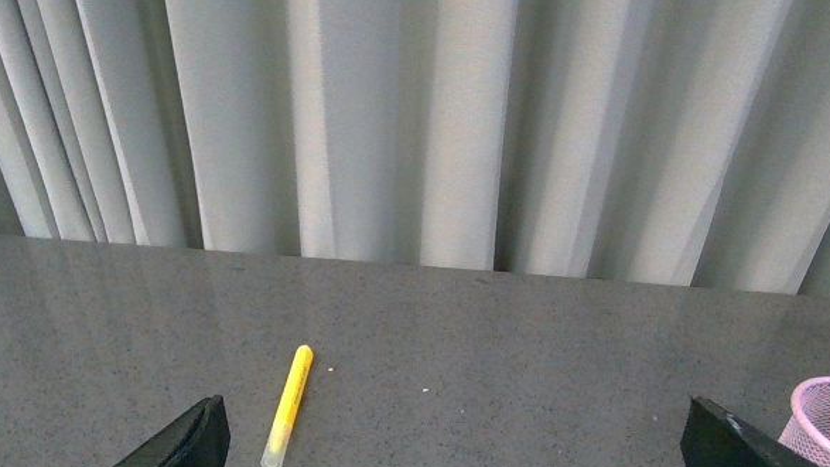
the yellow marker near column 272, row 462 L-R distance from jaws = left: 3.9 in
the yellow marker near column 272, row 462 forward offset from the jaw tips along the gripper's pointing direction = 8.5 in
